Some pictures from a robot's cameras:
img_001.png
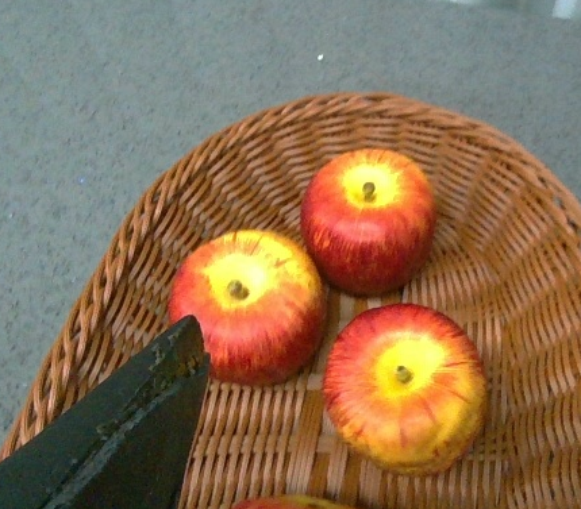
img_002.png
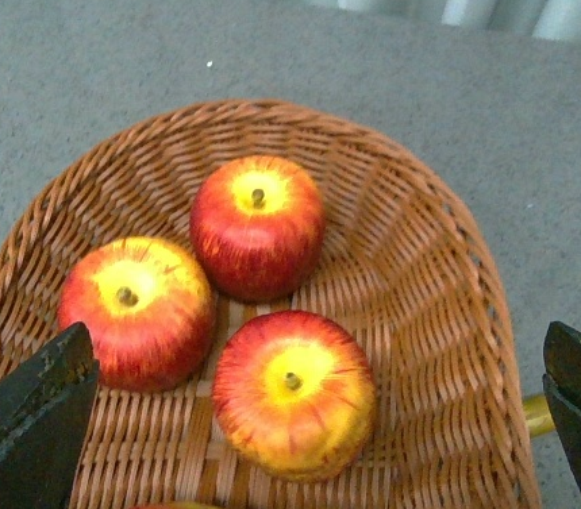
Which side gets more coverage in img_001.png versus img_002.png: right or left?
left

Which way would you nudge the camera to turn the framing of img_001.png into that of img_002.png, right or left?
right

